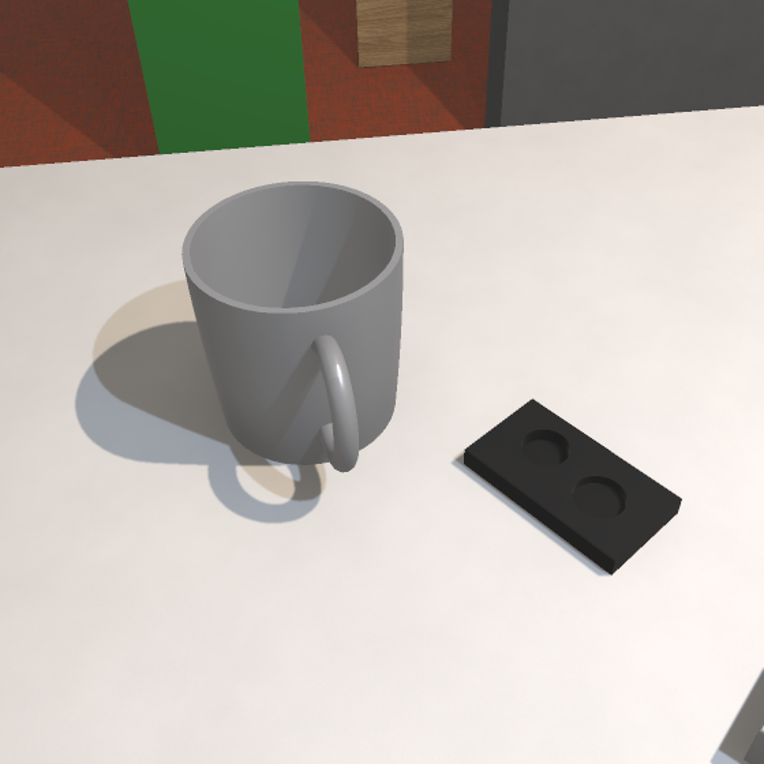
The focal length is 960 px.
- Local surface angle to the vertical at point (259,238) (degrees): 2 deg
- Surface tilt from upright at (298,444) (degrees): 4 deg
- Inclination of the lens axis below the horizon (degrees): 44 deg
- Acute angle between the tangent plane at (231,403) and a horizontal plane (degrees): 85 deg
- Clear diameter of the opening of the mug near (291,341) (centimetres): 8.5 cm
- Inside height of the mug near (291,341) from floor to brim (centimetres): 9.0 cm
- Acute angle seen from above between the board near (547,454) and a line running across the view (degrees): 47 deg
